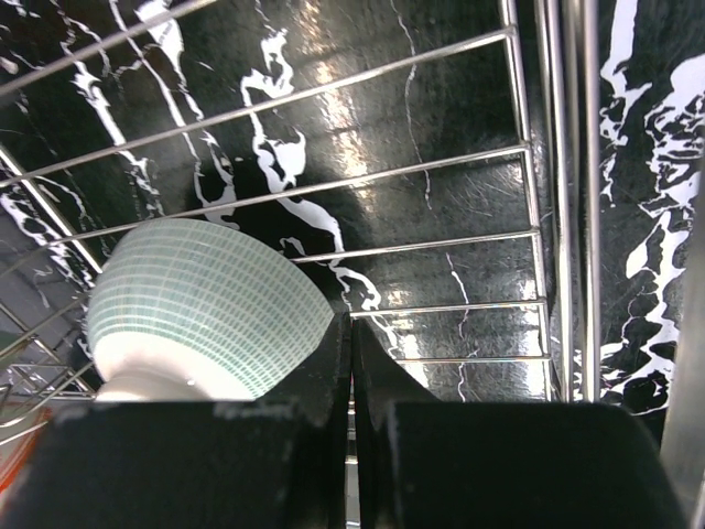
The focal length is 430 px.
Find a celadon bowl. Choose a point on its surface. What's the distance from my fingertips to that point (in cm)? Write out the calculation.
Where the fingertips would meet: pixel (351, 325), depth: about 14.9 cm
Celadon bowl: pixel (198, 298), depth: about 14.9 cm
Forward = object depth - fingertip depth = 14.9 - 14.9 = 0.0 cm
Right of the fingertips: about -5.3 cm
Down from the fingertips: about -0.9 cm
Distance = sqrt(forward^2 + right^2 + down^2) = sqrt(0.0^2 + (-5.3)^2 + (-0.9)^2) = 5.4 cm
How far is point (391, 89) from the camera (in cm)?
14.4
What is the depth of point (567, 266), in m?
0.167
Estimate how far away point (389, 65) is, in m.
0.139
